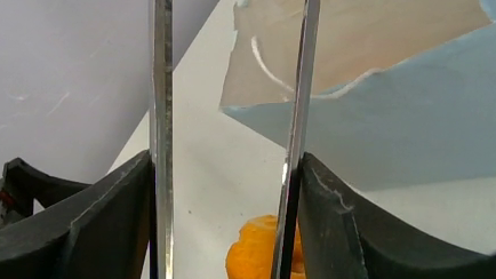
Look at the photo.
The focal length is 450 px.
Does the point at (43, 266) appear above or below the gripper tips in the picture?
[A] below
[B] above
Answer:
A
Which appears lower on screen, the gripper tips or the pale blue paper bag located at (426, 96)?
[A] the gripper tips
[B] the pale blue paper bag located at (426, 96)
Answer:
A
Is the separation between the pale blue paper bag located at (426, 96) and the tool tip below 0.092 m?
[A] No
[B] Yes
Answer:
A
